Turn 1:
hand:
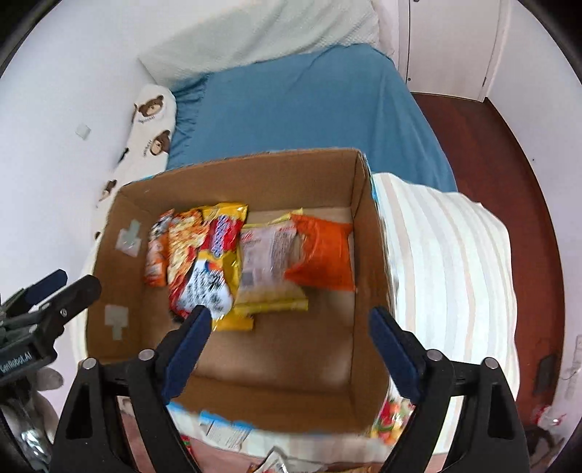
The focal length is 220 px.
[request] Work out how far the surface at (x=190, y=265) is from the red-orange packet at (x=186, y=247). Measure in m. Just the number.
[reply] 0.026
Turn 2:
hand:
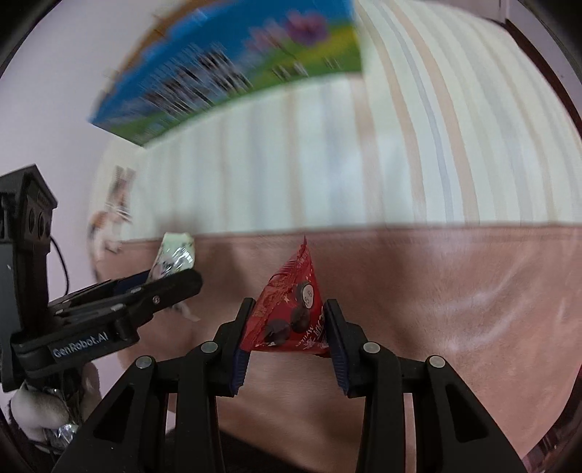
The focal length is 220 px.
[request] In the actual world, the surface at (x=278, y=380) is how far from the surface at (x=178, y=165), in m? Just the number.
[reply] 0.295
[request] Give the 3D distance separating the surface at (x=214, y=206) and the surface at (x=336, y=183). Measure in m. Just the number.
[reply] 0.132
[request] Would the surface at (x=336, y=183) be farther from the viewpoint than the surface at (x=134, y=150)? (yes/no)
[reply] No
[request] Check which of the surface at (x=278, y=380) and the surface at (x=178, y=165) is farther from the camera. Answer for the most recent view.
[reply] surface at (x=178, y=165)
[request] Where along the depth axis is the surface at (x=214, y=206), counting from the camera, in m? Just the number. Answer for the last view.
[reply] 0.232
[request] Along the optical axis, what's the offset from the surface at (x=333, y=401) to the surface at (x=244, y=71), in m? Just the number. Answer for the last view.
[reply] -0.034
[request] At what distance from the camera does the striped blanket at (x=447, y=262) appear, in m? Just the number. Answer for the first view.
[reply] 0.251
